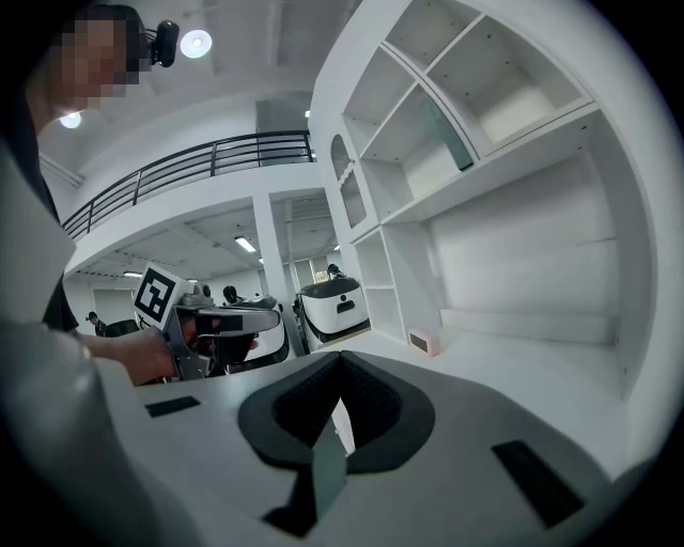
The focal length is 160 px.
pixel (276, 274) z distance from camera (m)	1.864
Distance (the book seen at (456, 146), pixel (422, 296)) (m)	0.559
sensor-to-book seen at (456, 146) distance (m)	0.270
